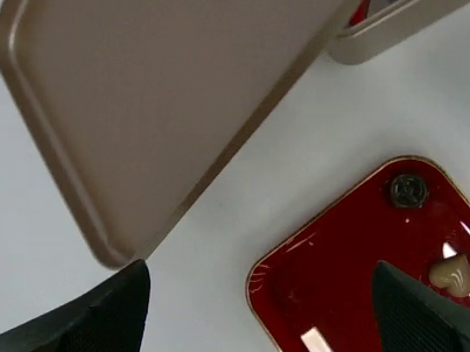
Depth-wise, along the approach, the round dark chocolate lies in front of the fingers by 0.128 meters.
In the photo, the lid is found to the left of the gripper.
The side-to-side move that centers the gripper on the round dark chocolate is 0.095 meters to the right.
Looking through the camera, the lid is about 0.205 meters away.
